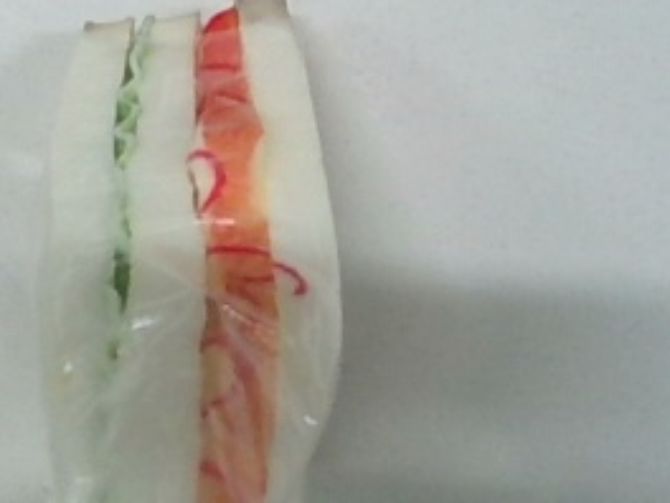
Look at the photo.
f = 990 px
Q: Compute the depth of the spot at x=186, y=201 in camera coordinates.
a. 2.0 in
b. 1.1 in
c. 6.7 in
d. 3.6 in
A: c
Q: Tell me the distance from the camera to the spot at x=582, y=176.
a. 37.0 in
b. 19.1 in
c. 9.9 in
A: c
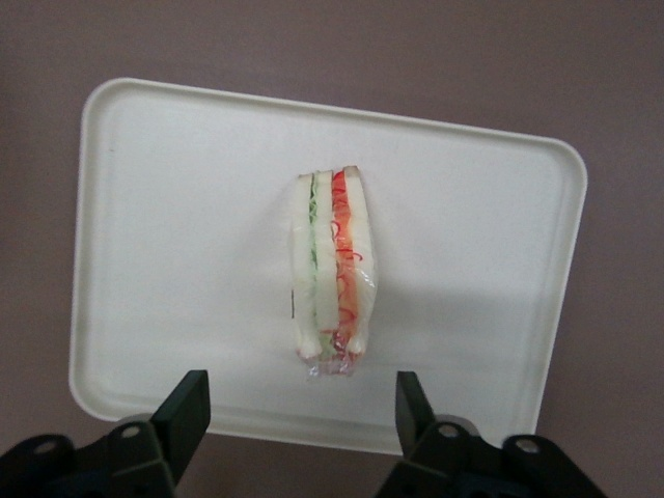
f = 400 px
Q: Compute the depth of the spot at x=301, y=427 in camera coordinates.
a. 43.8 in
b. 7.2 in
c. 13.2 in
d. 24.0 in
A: c
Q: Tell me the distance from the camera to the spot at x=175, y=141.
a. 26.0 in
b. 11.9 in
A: b
